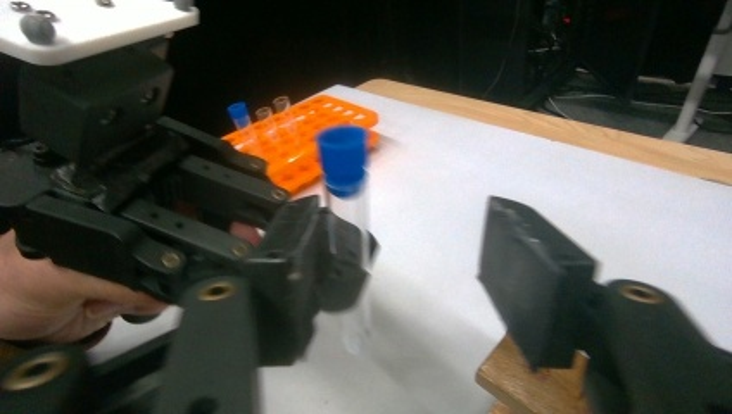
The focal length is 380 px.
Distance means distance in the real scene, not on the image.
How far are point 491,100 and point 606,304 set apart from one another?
1.67 metres

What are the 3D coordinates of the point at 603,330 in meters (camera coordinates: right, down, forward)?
(0.040, 0.021, 0.062)

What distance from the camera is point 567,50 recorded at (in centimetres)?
183.0

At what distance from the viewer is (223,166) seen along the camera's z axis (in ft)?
0.55

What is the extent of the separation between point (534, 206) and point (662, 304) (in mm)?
314

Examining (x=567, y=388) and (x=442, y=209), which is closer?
(x=567, y=388)

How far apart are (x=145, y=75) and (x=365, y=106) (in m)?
0.48

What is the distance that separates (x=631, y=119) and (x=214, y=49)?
1.65 meters

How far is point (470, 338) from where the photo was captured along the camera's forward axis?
25.8 centimetres

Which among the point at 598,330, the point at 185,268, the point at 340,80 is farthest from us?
the point at 340,80

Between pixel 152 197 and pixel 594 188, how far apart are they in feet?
1.22

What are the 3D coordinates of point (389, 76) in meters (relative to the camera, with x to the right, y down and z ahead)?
(0.115, -0.611, 1.747)

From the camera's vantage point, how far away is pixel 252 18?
1.18 meters

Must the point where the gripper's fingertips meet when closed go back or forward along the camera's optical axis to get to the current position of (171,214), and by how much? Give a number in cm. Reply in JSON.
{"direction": "forward", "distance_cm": 2.3}

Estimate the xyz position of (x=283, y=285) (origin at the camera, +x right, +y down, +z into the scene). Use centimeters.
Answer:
(-1.6, 1.5, 7.4)

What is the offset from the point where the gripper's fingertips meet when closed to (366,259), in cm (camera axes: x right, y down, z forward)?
(-0.8, 1.1, 2.4)

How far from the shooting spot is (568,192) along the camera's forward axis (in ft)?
1.18

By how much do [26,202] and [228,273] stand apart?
7.0 cm

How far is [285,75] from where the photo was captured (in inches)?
52.66

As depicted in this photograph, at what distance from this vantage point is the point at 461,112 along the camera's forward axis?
1.832 feet

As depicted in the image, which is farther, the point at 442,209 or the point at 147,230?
the point at 442,209

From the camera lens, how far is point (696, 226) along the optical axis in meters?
0.30

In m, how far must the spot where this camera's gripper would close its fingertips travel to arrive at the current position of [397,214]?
0.26

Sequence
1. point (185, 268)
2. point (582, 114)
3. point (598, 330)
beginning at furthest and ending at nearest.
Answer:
point (582, 114) > point (185, 268) > point (598, 330)

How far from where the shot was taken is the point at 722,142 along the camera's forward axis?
135.4cm

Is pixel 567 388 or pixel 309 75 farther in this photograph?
pixel 309 75

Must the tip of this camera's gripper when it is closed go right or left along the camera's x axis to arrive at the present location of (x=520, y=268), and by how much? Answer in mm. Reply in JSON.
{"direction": "right", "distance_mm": 24}
